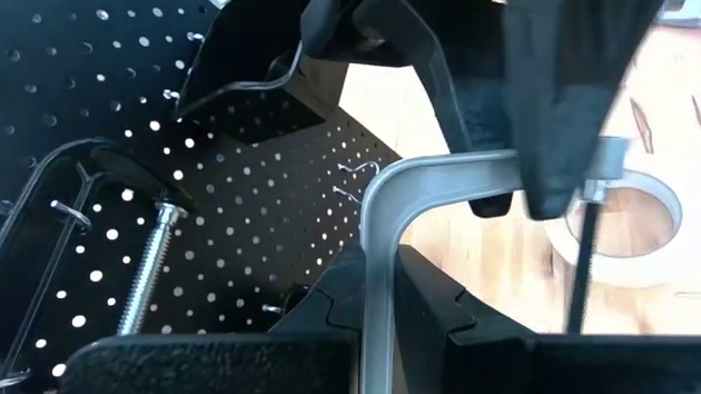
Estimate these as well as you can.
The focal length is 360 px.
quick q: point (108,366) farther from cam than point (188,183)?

No

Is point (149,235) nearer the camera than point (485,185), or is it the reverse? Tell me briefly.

Point (485,185) is nearer the lens.

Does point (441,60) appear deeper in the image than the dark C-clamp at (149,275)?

No

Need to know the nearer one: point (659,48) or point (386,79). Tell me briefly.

Closer: point (659,48)

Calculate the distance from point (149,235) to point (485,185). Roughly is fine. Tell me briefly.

Around 8 inches, point to point.

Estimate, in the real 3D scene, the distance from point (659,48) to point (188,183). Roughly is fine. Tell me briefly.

It comes to 19 inches.

